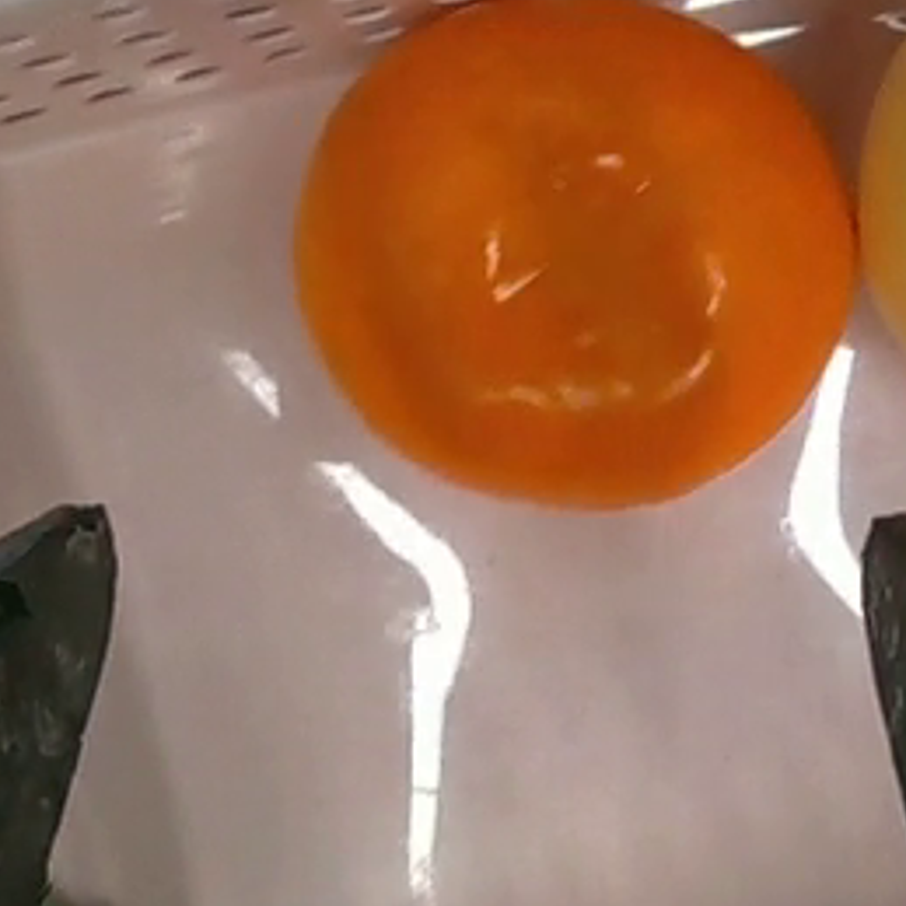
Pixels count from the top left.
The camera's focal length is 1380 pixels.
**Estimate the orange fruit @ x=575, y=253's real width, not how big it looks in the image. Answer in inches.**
3.4 inches

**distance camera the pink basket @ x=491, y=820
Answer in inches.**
10.1 inches

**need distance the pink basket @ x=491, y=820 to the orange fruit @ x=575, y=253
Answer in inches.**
4.8 inches

